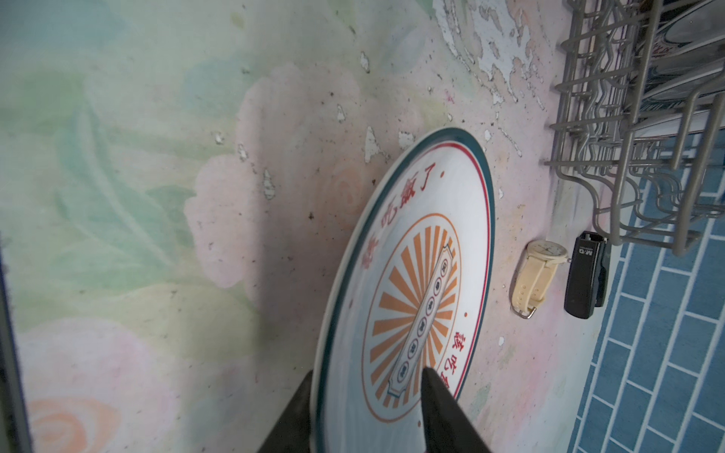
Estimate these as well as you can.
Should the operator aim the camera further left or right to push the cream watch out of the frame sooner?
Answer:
left
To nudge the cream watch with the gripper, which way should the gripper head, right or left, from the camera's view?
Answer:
right
